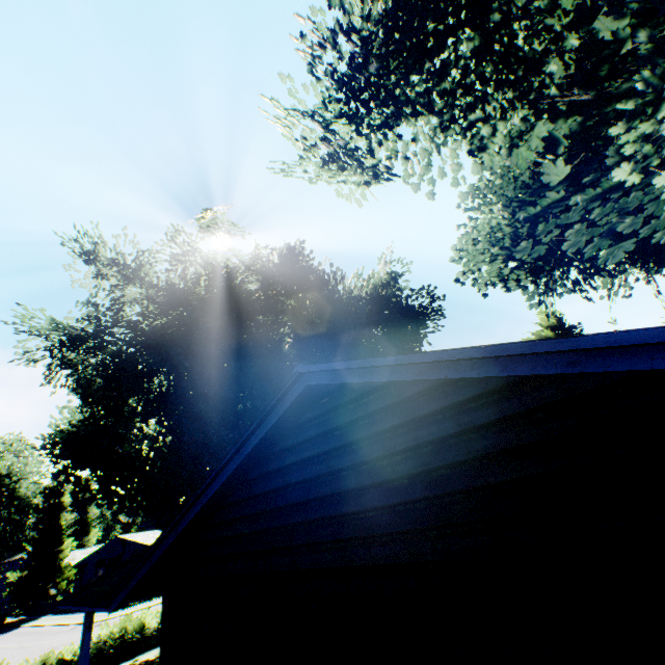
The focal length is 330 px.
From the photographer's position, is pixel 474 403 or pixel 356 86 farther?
pixel 356 86

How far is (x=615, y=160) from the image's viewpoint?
8281 mm

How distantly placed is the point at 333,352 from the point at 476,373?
67.8 ft

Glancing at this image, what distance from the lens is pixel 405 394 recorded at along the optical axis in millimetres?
3398

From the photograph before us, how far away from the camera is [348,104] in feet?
26.7

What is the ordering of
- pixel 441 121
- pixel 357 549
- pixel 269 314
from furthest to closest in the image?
pixel 269 314, pixel 441 121, pixel 357 549

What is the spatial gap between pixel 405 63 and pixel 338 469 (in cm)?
1009

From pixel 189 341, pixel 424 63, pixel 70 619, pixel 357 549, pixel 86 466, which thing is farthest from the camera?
pixel 70 619

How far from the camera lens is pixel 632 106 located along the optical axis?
6445 millimetres

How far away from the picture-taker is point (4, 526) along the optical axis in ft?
211

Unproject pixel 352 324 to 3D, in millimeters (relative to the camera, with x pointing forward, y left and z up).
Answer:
(20938, -1276, 491)

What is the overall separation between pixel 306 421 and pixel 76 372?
649 inches

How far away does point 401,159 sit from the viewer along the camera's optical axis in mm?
10562

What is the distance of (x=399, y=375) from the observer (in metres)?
2.89

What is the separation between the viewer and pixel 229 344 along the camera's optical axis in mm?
19969

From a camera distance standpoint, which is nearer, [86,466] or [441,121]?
[441,121]

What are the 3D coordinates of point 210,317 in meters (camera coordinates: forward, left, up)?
(18.14, 6.66, 0.82)

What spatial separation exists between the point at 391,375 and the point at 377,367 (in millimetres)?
166

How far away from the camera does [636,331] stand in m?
1.79

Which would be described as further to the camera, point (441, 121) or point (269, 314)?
point (269, 314)

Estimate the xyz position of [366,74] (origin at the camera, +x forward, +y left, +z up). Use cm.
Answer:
(676, -69, 525)

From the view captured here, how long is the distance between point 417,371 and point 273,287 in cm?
2212

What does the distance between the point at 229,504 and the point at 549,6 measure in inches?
427
